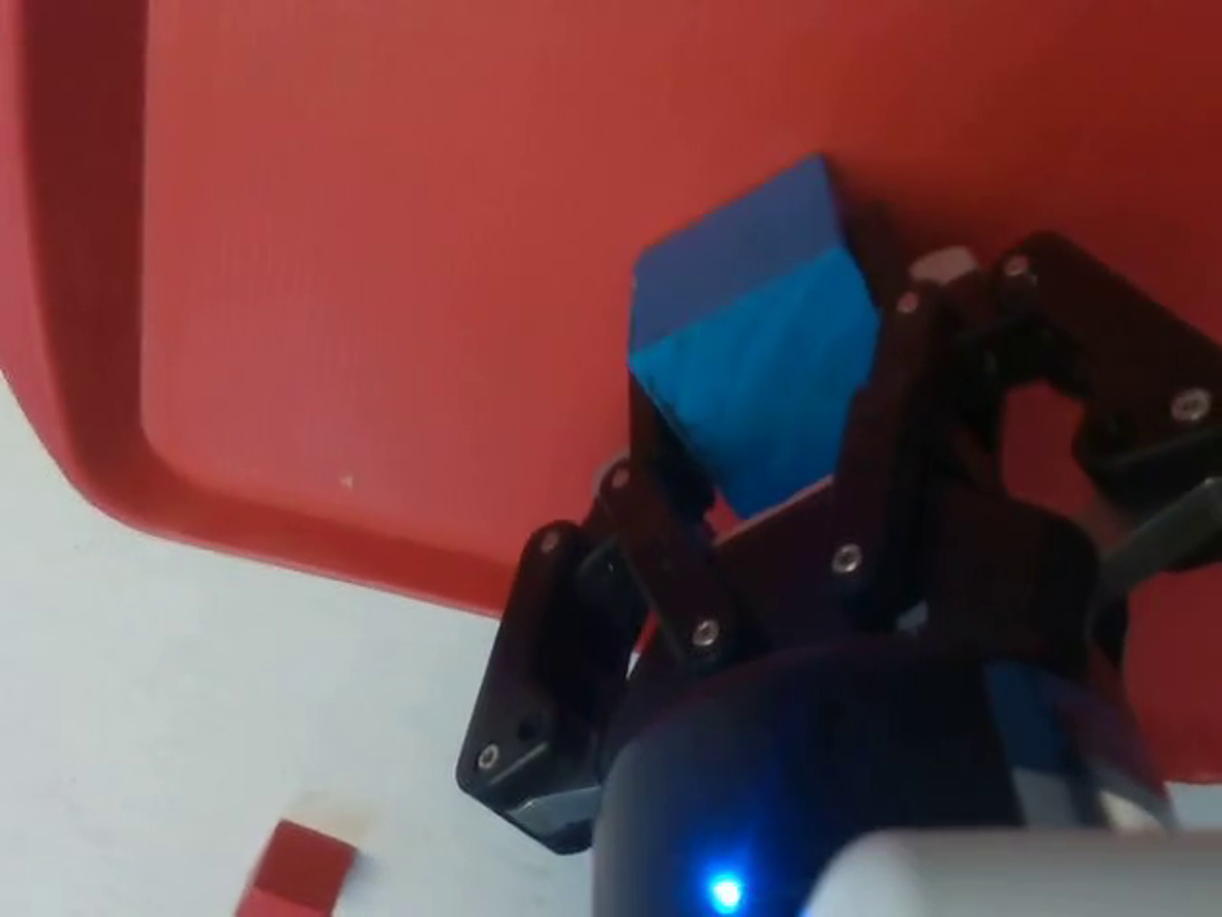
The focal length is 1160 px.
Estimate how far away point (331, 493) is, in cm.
32.3
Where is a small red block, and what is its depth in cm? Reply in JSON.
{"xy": [302, 868], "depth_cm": 40.7}
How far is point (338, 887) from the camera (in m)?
0.410
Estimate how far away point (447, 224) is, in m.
0.272
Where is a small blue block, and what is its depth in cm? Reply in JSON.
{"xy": [753, 333], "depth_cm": 22.2}
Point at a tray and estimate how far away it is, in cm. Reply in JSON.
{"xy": [319, 243], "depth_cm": 27.8}
